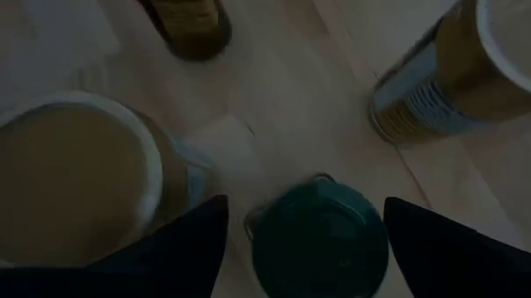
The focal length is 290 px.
Straight-line range from the fingertips to the green-lidded jar: 2 centimeters.
